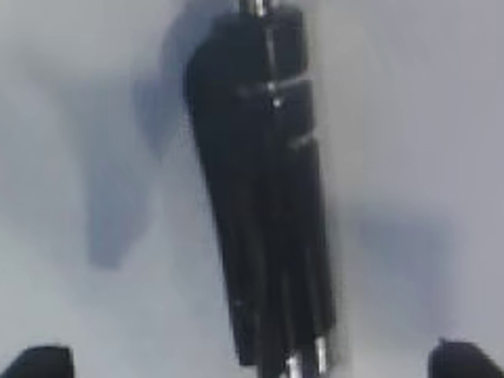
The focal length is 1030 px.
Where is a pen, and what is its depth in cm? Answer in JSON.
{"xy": [250, 91], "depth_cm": 12.5}
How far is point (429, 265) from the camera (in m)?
0.141
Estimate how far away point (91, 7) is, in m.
0.132
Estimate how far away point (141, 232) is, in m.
0.141
